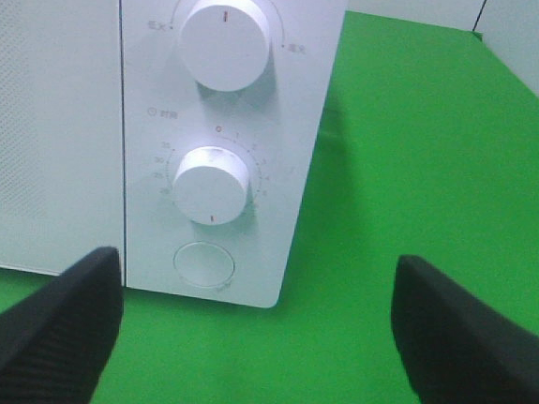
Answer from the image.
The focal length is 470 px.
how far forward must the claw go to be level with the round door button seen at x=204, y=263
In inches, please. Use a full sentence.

The remaining forward travel before the fingers are even with the round door button seen at x=204, y=263 is 5 in.

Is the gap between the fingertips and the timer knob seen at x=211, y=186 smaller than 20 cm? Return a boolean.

true

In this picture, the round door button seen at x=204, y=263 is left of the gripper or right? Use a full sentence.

Relative to the end effector, the round door button seen at x=204, y=263 falls on the left.

